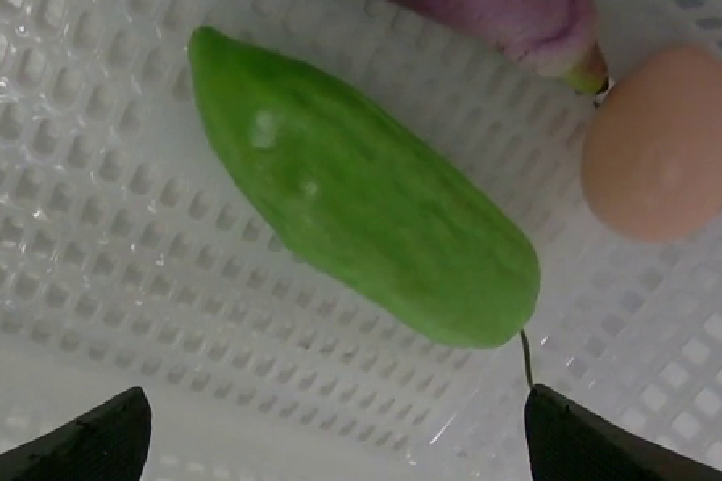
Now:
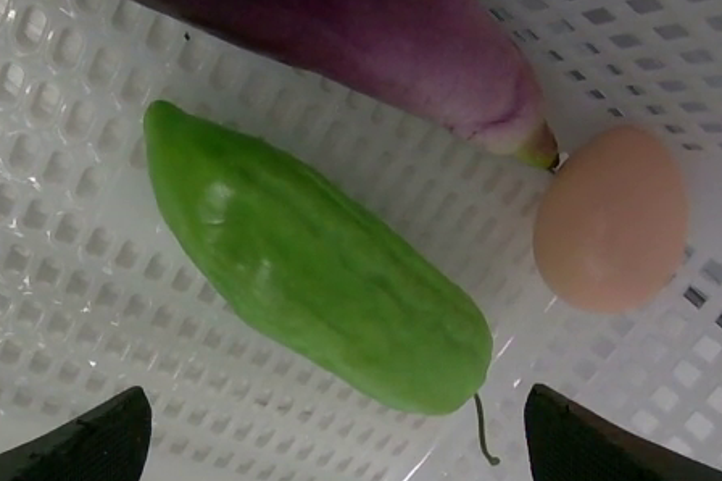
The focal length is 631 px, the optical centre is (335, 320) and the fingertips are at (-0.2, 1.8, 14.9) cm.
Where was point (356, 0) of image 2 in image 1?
out of view
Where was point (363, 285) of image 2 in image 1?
[416, 210]
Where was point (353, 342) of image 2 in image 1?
[406, 270]
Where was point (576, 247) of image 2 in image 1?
[625, 175]
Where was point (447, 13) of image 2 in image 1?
out of view
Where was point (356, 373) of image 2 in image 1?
[407, 304]
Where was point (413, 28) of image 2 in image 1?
out of view
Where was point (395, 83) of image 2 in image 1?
out of view
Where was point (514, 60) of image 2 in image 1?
out of view
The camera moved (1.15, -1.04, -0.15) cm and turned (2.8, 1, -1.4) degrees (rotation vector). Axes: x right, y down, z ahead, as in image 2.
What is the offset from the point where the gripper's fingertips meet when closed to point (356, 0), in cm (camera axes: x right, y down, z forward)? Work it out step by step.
Match in image 1: out of view, so can't triangulate
Depth ≈ 14.1 cm
Right of the camera = (x - centre x) × depth / focal length = (356 - 335) × 14.1 / 631 = 0.5 cm
Down from the camera = (y - centre y) × depth / focal length = (0 - 320) × 14.1 / 631 = -7.2 cm
Offset = (right, down, depth) - fingertips = (0.5, -7.2, 14.1) - (-0.2, 1.8, 14.9) = (0.7, -9.0, -0.8) cm
Between the fingers? no
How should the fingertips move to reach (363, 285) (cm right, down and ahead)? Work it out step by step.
Match in image 1: (416, 210)
Lens distortion: small
With the camera's turn undone = (416, 210) rotated by (-2.8, -1, 1.4) degrees = (407, 244)
Parallax in x = 407 - 363 = 44 px
Pixels from centre = 407 - 335 = 72 px
Depth = (focal length × move right - pixels from centre × move ahead) / parallax = (631 × 1.15 - 72 × (-0.15)) / 44 = (725.65 - (-10.8)) / 44 = 736.45 / 44 = 16.7 cm
Right of the camera = (x - centre x) × depth / focal length = (363 - 335) × 16.7 / 631 = 0.7 cm
Down from the camera = (y - centre y) × depth / focal length = (285 - 320) × 16.7 / 631 = -0.9 cm
Offset = (right, down, depth) - fingertips = (0.7, -0.9, 16.7) - (-0.2, 1.8, 14.9) = (0.9, -2.7, 1.8) cm
Between the fingers? no
